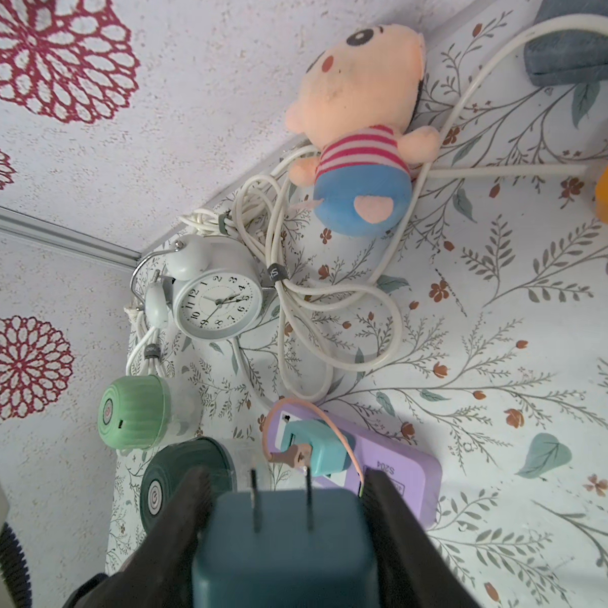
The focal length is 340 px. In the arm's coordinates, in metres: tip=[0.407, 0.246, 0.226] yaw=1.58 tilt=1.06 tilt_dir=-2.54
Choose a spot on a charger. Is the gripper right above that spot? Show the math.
Charger: pixel (279, 547)
Where the gripper would land: (289, 491)
Offset right in the picture ~ 0.008 m (measured parallel to the ground, though from here the point appears left of the landing spot)
Offset up in the picture ~ -0.008 m
Picture right, in the arm's axes = (cos(yaw), sin(yaw)) = (cos(1.58), sin(1.58)) = (-0.009, 1.000)
Picture up, in the arm's axes = (-sin(yaw), cos(yaw)) = (-1.000, -0.009)
Move = offset right * picture right + offset up * picture up = 0.008 * (-0.009, 1.000) + (-0.008) * (-1.000, -0.009) = (0.008, 0.008) m
Goal = tip + move = (0.407, 0.246) + (0.008, 0.008) = (0.415, 0.254) m
Distance to move = sqrt(0.008**2 + 0.008**2) = 0.011 m
Lined up (within 0.02 m)? 0.011 < 0.02, so yes
